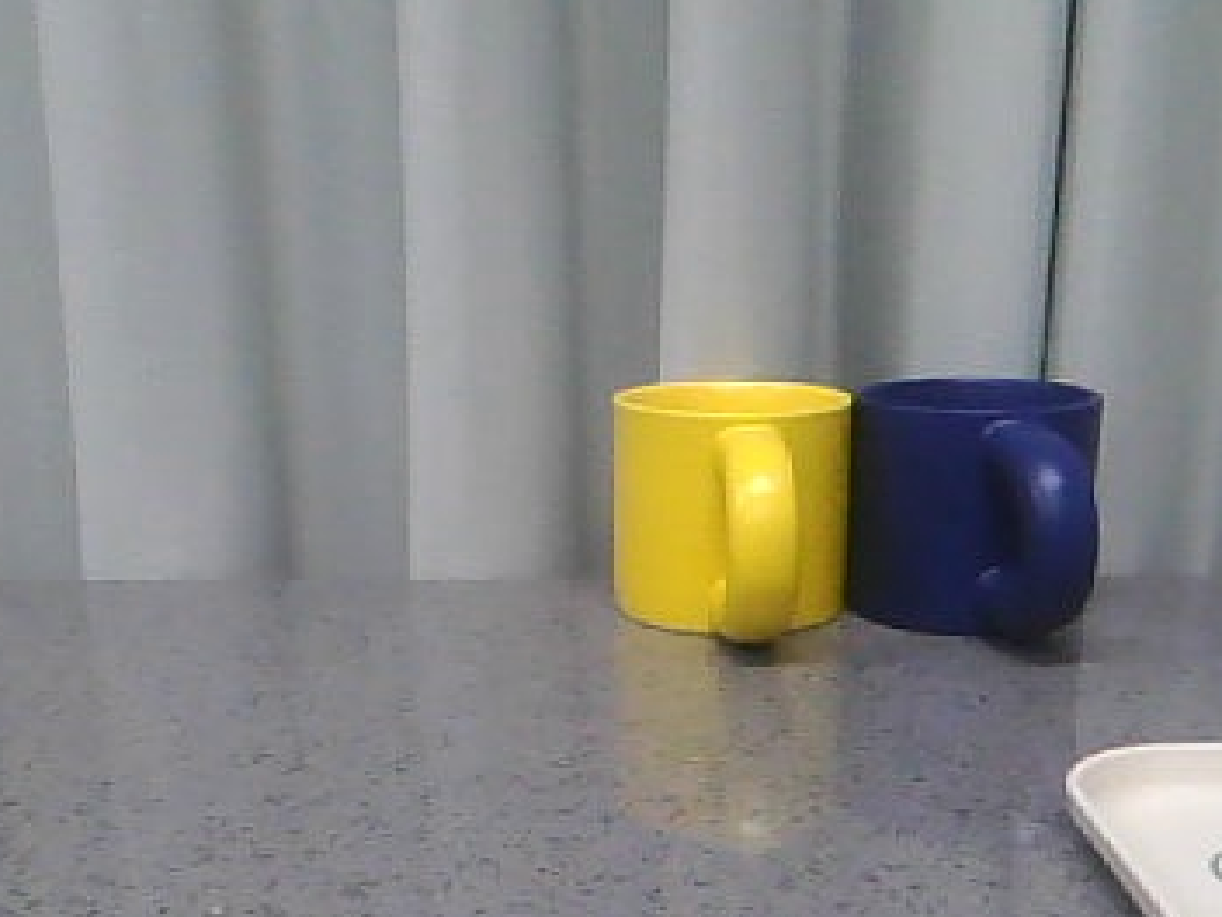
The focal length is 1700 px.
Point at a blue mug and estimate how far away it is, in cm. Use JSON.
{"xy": [970, 470], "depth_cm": 59.2}
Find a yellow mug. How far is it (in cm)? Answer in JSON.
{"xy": [730, 515], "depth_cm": 56.9}
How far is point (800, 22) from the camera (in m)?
0.636
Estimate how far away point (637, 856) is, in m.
0.424
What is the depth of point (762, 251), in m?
0.662
